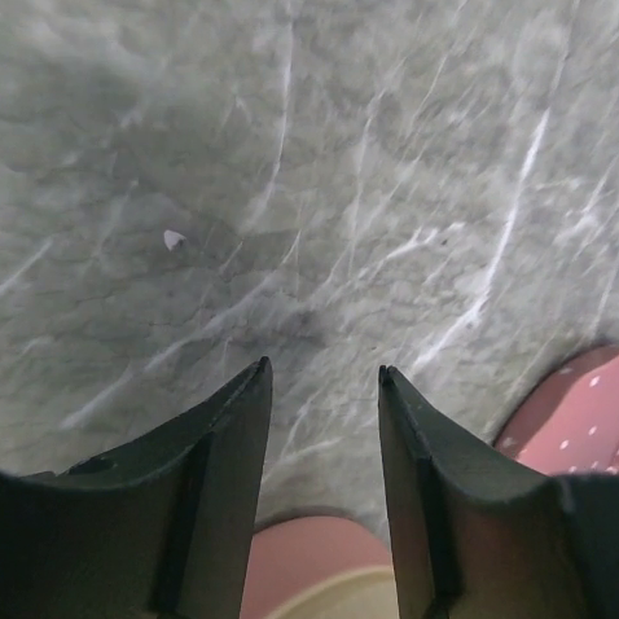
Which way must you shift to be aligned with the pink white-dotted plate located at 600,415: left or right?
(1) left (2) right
2
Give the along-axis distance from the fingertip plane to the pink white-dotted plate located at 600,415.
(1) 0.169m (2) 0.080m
2
